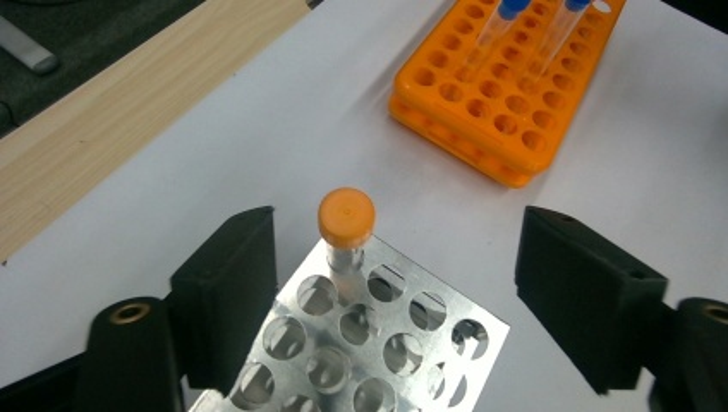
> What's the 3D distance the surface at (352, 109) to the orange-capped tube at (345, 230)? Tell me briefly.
Around 19.7 cm.
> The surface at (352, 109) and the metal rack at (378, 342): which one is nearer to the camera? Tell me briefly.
Going with the metal rack at (378, 342).
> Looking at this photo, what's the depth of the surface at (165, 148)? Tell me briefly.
Roughly 27.2 cm.
